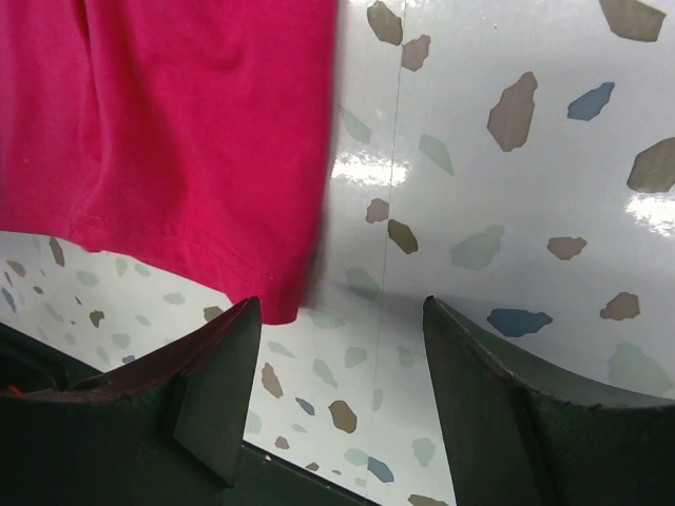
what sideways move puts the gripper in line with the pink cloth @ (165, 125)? 7.0 centimeters left
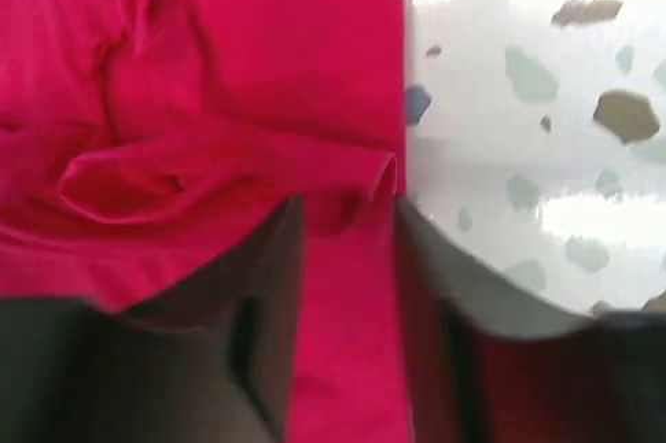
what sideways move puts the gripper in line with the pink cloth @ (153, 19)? 6.5 centimeters left
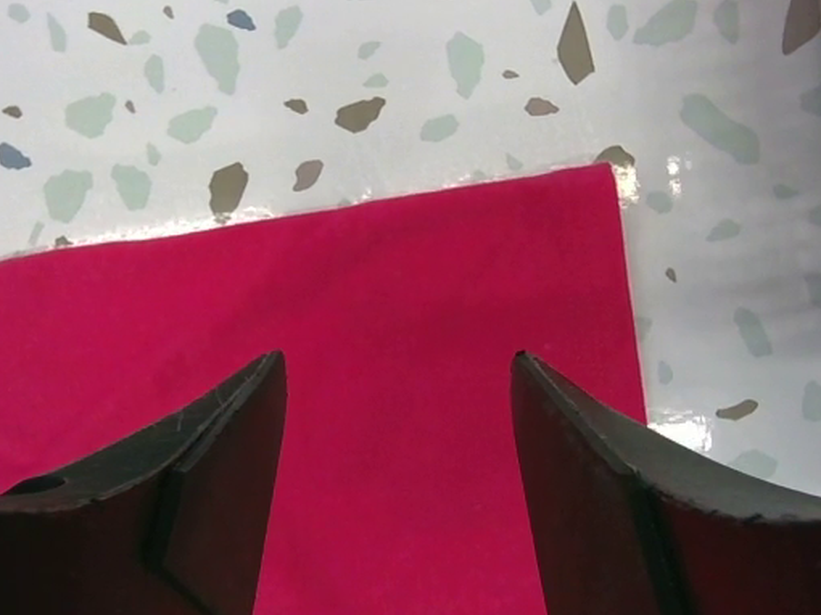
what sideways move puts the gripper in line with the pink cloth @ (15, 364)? 15.7 centimeters left
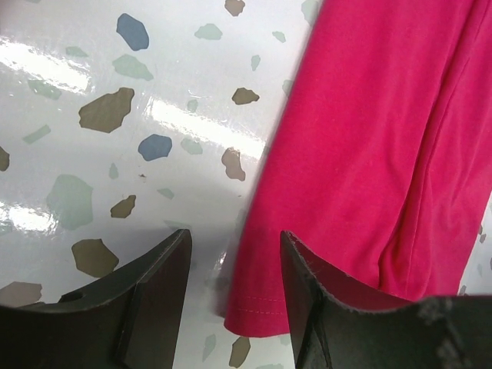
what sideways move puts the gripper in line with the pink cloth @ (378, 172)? 9.3 centimeters right
